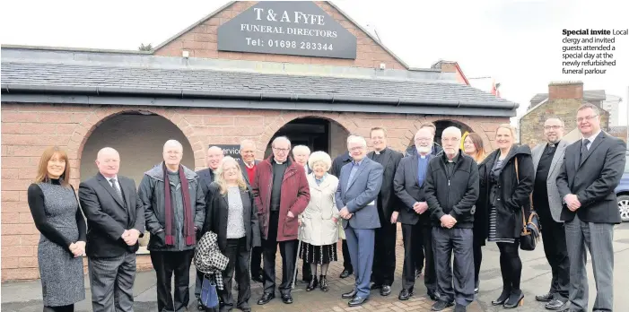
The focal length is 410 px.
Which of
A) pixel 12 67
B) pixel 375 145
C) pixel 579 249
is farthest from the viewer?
pixel 12 67

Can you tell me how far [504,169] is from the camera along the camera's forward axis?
4.47 metres

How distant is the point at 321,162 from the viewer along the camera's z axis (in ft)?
16.7

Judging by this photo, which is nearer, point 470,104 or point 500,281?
point 500,281

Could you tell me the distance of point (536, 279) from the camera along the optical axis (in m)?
5.65

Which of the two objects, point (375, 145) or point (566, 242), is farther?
point (375, 145)

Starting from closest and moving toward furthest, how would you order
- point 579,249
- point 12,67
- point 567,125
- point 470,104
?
1. point 579,249
2. point 12,67
3. point 470,104
4. point 567,125

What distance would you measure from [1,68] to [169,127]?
2.94 meters

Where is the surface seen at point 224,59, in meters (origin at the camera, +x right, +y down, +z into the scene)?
(-1.71, -1.84, 7.76)

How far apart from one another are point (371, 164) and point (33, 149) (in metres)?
5.11

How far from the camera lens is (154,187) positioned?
4.29m

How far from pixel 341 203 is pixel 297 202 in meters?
0.55

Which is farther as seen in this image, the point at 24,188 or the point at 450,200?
the point at 24,188

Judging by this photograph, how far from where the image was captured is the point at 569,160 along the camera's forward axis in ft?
13.9

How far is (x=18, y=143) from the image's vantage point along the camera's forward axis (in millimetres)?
6094

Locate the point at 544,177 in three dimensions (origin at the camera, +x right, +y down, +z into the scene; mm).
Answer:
(2650, 254, 4691)

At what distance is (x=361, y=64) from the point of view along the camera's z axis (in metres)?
8.63

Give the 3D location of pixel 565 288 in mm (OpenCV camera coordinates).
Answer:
(2850, 1501, 4613)

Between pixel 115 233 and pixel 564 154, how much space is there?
466 cm

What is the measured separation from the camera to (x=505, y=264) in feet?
15.0

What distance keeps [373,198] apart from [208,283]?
2081 mm

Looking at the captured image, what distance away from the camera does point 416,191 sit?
484 cm

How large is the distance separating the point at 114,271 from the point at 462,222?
3559 mm
